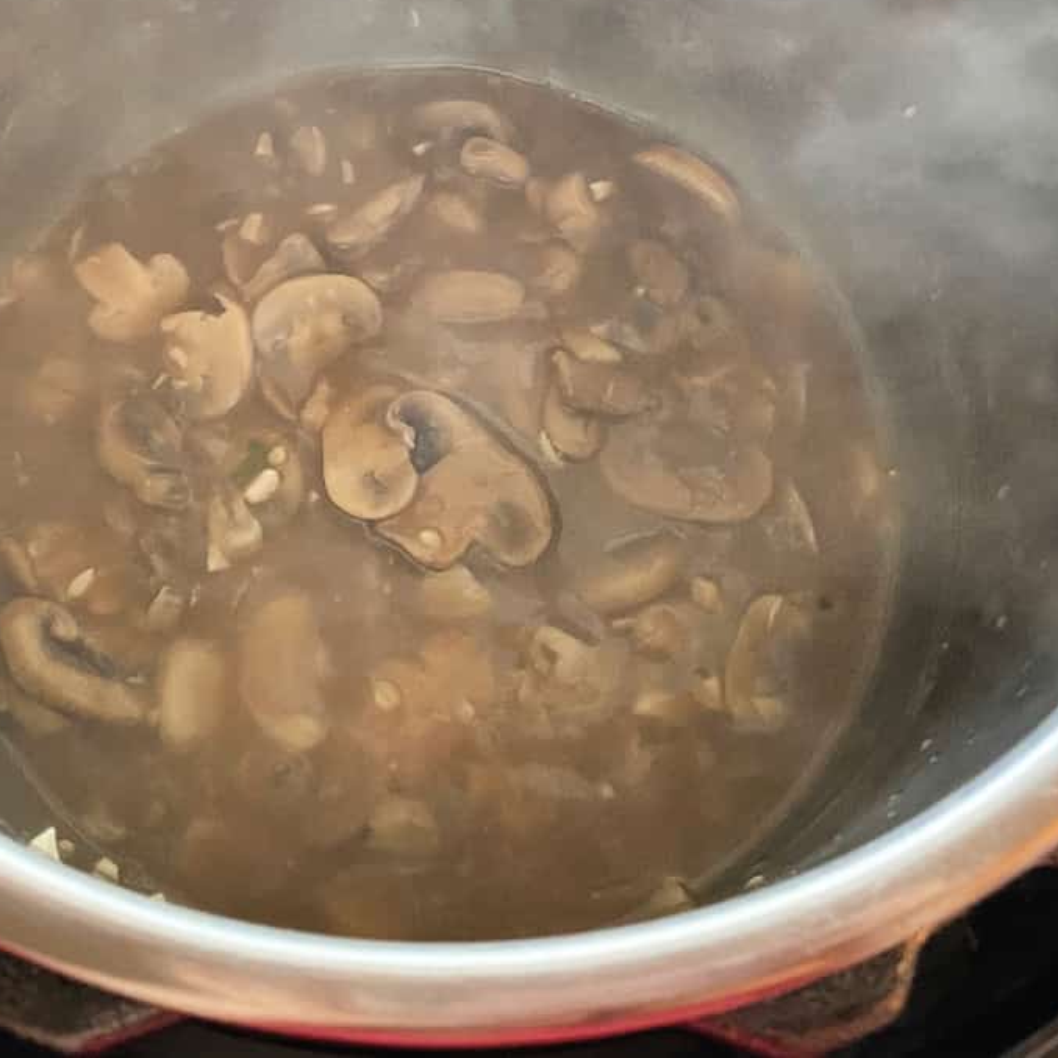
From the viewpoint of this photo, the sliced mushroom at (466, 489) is 47.3 cm away.
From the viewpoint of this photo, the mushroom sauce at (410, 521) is 47.0 cm away.
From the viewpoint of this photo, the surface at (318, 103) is 54.1 cm away.
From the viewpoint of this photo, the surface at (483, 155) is 52.7 cm away.
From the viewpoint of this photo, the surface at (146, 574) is 46.3 cm away.
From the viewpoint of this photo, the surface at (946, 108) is 48.2 cm away.
